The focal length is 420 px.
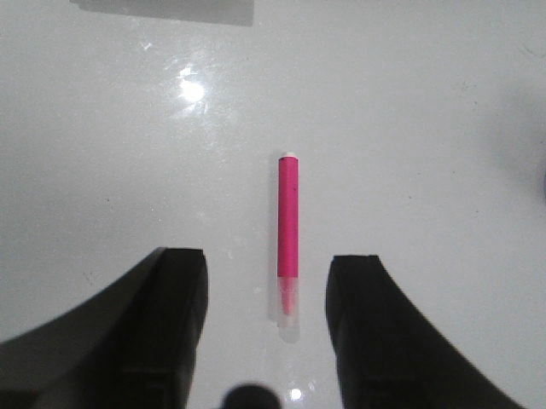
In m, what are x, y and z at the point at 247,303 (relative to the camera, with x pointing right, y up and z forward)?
(-0.019, -0.088, 0.310)

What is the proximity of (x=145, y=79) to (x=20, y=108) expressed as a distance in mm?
101

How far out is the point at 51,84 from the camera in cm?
34.5

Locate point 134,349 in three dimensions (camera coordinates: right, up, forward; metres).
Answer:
(-0.027, -0.032, 0.082)

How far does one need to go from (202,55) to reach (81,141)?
0.400ft

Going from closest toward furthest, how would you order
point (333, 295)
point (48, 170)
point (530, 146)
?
point (333, 295), point (48, 170), point (530, 146)

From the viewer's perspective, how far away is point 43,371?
62mm

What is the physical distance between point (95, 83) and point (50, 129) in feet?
0.168

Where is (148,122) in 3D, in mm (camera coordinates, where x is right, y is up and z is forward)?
(-102, 52, 342)

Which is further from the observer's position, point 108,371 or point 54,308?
point 54,308

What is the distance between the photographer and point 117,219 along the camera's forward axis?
0.321 meters

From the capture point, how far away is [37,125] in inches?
13.22

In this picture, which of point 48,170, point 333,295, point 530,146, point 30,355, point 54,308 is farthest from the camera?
point 530,146

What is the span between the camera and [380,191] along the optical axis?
33.8 cm

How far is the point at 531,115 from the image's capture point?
0.363 metres

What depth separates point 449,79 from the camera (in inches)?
14.45

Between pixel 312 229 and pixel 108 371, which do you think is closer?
pixel 108 371

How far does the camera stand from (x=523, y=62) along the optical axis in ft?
1.233

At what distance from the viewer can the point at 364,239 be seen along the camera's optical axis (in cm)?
32.7

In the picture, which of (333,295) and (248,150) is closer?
(333,295)

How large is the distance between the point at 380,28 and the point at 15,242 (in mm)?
346

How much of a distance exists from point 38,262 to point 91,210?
2.05 inches

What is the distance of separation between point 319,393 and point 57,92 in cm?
30.9
